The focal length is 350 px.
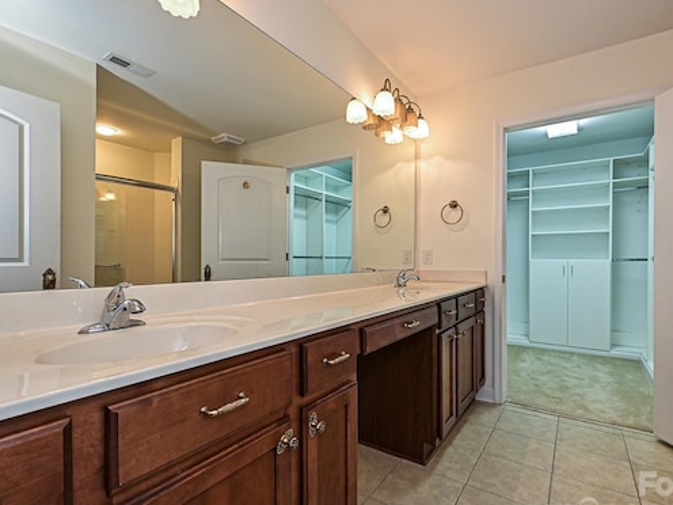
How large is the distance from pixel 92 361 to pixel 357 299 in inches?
40.6

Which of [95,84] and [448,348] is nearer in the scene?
[95,84]

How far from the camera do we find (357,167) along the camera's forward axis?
2.15 meters

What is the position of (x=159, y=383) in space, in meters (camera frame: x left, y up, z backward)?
(0.30, -0.22, -0.59)

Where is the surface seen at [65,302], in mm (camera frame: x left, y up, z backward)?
(734, -136, -960)

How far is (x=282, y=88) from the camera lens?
1.70m

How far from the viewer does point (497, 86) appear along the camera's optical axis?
2452mm

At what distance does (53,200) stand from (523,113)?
8.47 ft

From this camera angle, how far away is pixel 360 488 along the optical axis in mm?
1490

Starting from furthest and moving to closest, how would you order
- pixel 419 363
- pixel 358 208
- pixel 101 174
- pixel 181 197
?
pixel 358 208
pixel 419 363
pixel 181 197
pixel 101 174

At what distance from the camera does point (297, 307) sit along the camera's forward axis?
134 centimetres

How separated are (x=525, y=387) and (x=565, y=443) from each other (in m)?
0.85

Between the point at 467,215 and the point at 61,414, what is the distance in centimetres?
247

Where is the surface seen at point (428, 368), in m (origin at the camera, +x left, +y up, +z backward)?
(-0.43, -0.54, -1.60)

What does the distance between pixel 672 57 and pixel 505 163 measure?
97cm

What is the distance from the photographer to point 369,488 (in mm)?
1487

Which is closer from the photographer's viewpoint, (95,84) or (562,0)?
(95,84)

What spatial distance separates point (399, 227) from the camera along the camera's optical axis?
2.51 meters

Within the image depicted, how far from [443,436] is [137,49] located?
2021 mm

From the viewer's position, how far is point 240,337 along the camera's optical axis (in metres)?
0.78

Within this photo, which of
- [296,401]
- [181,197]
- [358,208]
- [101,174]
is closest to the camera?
[296,401]

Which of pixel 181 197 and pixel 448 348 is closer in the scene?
pixel 181 197

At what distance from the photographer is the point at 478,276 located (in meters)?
2.44
